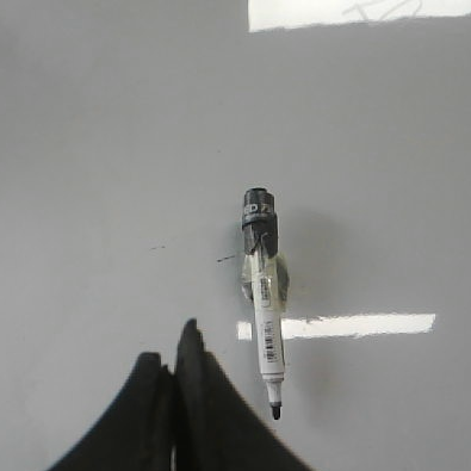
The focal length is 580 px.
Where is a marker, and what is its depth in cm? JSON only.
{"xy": [264, 262], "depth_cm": 34.8}
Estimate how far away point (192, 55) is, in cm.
40.9
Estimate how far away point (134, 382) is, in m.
0.105
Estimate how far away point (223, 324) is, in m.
0.370
